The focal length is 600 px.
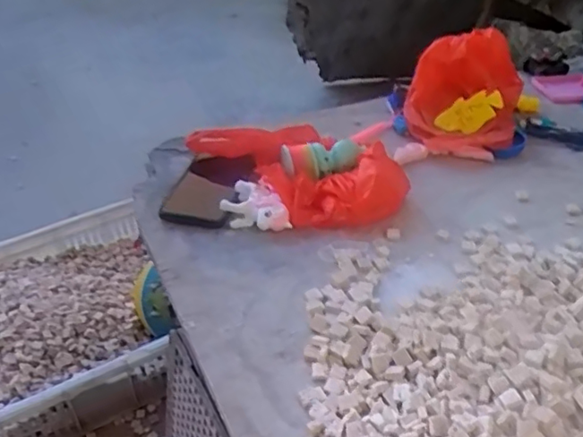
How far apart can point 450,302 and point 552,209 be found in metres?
0.244

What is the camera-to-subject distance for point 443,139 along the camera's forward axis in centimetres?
85.0

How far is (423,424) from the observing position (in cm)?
47.2

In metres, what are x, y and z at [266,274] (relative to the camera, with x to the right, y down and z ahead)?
(-0.028, 0.063, 0.672)

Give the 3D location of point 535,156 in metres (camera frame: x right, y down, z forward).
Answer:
(0.353, -0.090, 0.851)

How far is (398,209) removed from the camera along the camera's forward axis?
74.8cm

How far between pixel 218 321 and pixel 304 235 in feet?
0.518

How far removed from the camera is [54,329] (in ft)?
3.494

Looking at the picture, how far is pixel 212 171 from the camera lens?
84.9cm

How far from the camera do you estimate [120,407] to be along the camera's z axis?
1104mm

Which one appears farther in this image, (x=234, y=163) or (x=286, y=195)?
(x=234, y=163)

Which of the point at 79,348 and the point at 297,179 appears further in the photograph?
the point at 79,348

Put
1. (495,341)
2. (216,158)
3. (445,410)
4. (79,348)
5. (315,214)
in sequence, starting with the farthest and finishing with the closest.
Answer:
(79,348) > (216,158) > (315,214) > (495,341) > (445,410)

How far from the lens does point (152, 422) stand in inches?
44.37

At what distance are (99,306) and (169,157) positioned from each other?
43.3 cm

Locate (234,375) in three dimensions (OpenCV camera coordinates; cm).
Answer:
(-5.4, 14.9, 56.6)

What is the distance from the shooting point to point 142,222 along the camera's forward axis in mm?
730

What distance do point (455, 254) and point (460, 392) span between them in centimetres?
21.3

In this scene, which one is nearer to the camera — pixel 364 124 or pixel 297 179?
pixel 297 179

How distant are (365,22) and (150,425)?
3.825 ft

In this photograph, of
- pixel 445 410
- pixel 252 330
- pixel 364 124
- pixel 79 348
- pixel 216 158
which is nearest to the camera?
pixel 445 410

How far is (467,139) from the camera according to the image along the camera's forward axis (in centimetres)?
84.6

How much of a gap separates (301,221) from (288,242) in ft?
0.098
